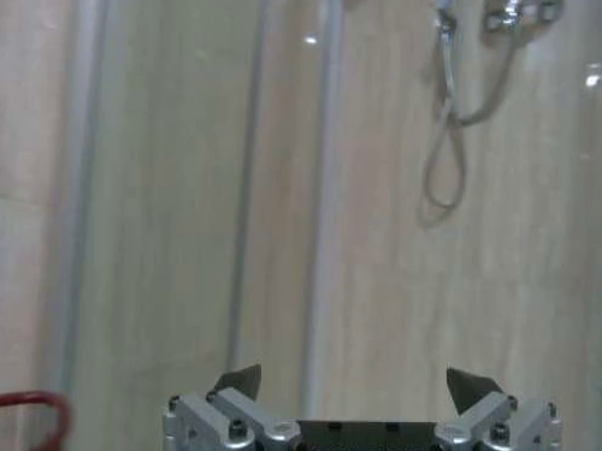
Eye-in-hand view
Report the depth difference of the spot at pixel (513,107) with respect to the spot at pixel (107,82). [cm] Answer: Approximately 32.8 cm.
